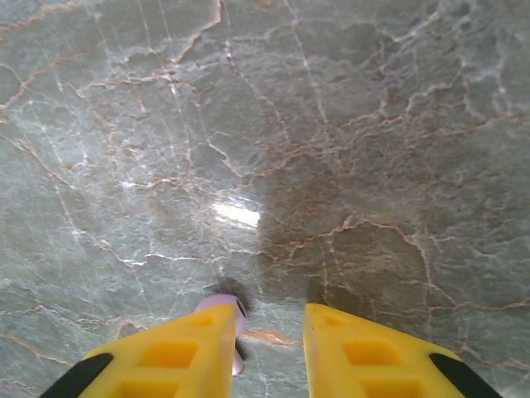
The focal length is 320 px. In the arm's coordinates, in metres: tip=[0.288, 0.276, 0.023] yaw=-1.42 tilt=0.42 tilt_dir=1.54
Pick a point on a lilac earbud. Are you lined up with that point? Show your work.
Lilac earbud: at (240, 319)
Going straight down, the gripper lands at: (277, 304)
Error right in the image ~ -0.011 m
Error up in the image ~ -0.007 m
Image right, in the arm's axes = (cos(yaw), sin(yaw)) = (cos(-1.42), sin(-1.42)) = (0.150, -0.989)
Image up, in the arm's axes = (-sin(yaw), cos(yaw)) = (0.989, 0.150)
Move = error right * image right + error up * image up = -0.011 * (0.150, -0.989) + (-0.007) * (0.989, 0.150) = (-0.009, 0.010) m
Goal = tip + move = (0.288, 0.276) + (-0.009, 0.010) = (0.279, 0.286) m
Distance to move = sqrt((-0.009)**2 + 0.010**2) = 0.013 m
Lined up (within 0.02 m)? 0.013 < 0.02, so yes
